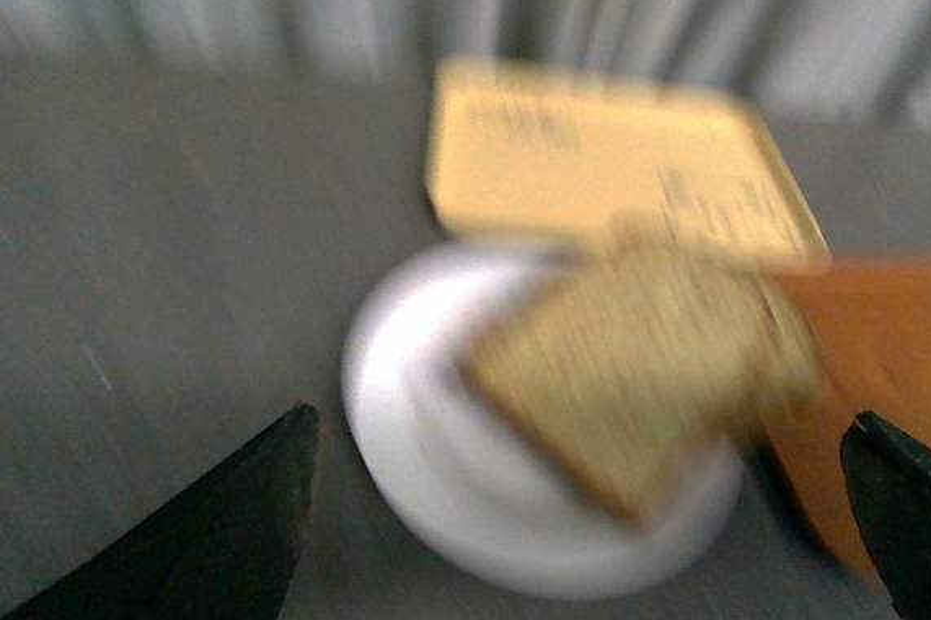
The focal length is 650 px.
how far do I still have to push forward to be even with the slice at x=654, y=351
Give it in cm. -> The slice at x=654, y=351 is 18.6 cm ahead.
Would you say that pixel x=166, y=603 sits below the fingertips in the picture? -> Yes.
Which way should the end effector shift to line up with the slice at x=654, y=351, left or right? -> That's right.
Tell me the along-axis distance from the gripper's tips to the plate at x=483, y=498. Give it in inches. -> About 5.7 in along the axis.
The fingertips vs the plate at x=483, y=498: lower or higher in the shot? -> In the shot, the fingertips appear higher than the plate at x=483, y=498.
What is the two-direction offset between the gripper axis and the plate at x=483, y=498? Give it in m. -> Move 0.027 m to the left and 0.175 m down.
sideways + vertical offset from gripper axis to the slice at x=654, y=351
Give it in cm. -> To line the gripper up with the slice at x=654, y=351 in its own frame, it should move 5.7 cm to the right and 11.7 cm down.
